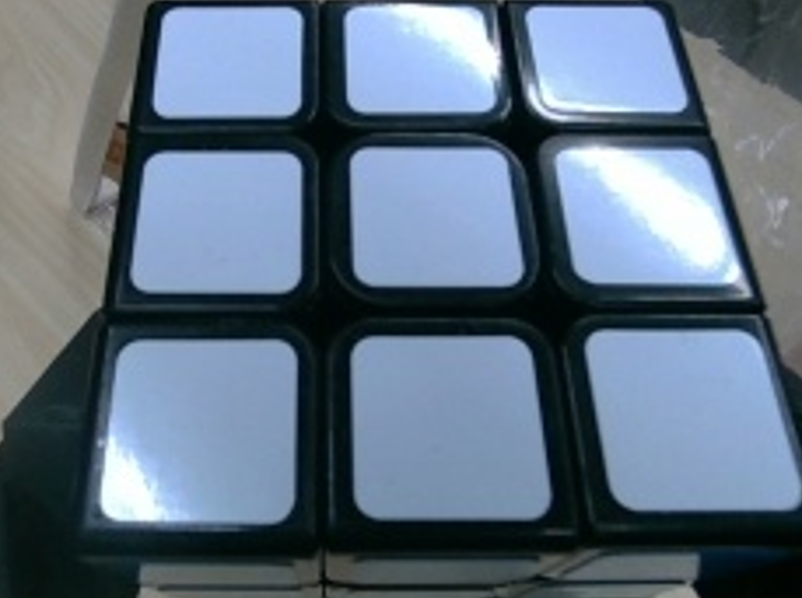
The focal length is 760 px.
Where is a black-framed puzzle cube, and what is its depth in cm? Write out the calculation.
Location: (439, 407)
Opposite edges: (106, 307), (765, 307)
Size in the image = 765 − 106 = 659 px
Real size ≈ 6.2 cm
Distance from the camera = focal length × real size ÷ size in the image = 760 × 6.2 ÷ 659 = 7.2 cm
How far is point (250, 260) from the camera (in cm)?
7.4
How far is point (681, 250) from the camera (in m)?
0.075
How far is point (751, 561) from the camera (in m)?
0.068
